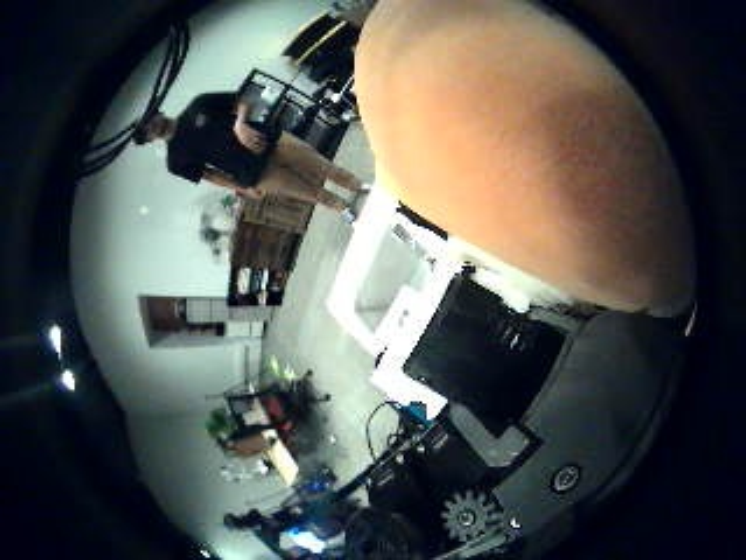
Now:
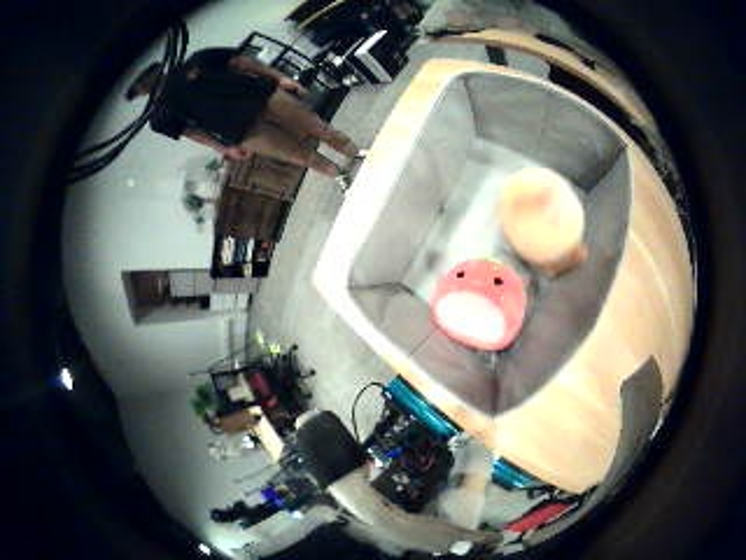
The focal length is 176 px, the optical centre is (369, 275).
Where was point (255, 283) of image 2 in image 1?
[269, 311]
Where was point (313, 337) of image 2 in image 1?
[328, 362]
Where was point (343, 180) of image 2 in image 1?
[350, 213]
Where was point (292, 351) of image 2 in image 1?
[307, 376]
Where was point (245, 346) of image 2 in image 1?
[261, 372]
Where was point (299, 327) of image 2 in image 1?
[314, 354]
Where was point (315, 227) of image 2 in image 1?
[326, 257]
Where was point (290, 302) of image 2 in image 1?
[304, 329]
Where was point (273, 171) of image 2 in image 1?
[286, 207]
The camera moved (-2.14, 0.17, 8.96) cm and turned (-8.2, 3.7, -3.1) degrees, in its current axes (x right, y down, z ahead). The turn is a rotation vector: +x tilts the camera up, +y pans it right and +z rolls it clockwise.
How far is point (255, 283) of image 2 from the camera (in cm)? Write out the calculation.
Match in image 1: (269, 311)
Lens distortion: too large to triangulate
Depth ≈ 246.6 cm
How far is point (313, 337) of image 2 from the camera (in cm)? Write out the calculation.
Match in image 1: (328, 362)
Lens distortion: small
With the camera's turn undone = (328, 362) rotated by (8.2, -3.7, 3.1) degrees = (315, 331)
Parallax in y = 331 - 337 = -6 px, too small to triangulate
Depth ≈ 177.4 cm
